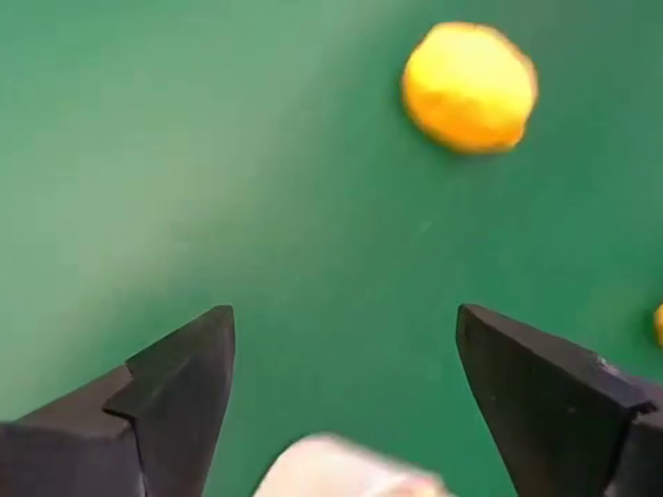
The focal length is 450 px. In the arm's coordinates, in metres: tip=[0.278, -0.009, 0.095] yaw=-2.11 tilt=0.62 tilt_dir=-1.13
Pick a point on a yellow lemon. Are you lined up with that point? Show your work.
Yellow lemon: pixel (470, 73)
Where the gripper would land if lowered straight down: (245, 327)
Error right in the image ≈ 0.092 m
Error up in the image ≈ 0.115 m
Image right, in the arm's axes = (cos(yaw), sin(yaw)) = (cos(-2.11), sin(-2.11)) = (-0.513, -0.858)
Image up, in the arm's axes = (-sin(yaw), cos(yaw)) = (0.858, -0.513)
Move = error right * image right + error up * image up = 0.092 * (-0.513, -0.858) + 0.115 * (0.858, -0.513) = (0.051, -0.138) m
Target = tip + move = (0.278, -0.009) + (0.051, -0.138) = (0.329, -0.147) m
Distance to move = sqrt(0.051^2 + (-0.138)^2) = 0.147 m
Lined up (within 0.02 m)? 0.147 >= 0.02, so no
